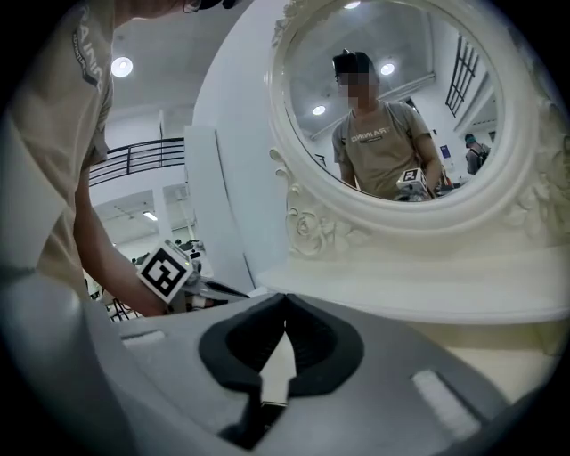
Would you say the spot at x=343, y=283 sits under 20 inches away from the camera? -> yes
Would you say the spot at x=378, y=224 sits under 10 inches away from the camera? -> yes
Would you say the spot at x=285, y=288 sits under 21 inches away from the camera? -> yes
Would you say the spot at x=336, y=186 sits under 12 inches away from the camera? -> yes
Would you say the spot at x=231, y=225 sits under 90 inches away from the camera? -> yes
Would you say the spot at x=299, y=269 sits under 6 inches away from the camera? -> no
